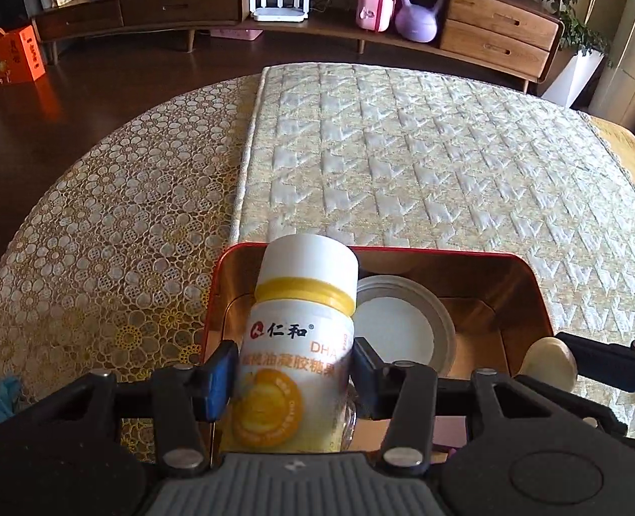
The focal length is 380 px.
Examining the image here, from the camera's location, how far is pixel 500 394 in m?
0.086

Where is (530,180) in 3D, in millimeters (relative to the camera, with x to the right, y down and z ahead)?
(227, -81, 348)

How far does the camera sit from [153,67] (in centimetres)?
139.7

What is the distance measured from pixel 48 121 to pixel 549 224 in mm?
1644

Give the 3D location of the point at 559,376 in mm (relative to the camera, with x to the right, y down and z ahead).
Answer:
(104, 50, 131)

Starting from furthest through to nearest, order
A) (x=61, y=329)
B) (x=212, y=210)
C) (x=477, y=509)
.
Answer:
(x=212, y=210) → (x=61, y=329) → (x=477, y=509)

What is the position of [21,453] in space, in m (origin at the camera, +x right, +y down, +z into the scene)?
(-0.055, 0.037, 0.047)

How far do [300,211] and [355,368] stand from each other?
183mm

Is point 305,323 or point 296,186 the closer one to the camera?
point 305,323

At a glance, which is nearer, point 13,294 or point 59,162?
point 13,294

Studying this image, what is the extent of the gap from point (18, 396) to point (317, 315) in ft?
0.717

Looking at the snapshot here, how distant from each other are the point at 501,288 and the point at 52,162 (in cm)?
134.4

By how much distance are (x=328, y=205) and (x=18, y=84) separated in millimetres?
2112

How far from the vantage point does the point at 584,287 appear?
10.70 inches

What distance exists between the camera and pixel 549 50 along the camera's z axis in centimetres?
120.4

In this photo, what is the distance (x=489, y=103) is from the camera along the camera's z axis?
43.8cm

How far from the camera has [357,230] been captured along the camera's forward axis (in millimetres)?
284

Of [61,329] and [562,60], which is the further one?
[562,60]

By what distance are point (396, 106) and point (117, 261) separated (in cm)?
32.6

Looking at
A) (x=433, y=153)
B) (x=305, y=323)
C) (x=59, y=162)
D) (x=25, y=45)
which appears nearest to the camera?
(x=305, y=323)

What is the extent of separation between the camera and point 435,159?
0.348m

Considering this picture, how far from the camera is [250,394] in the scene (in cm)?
11.7

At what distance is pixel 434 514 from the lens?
0.047 meters
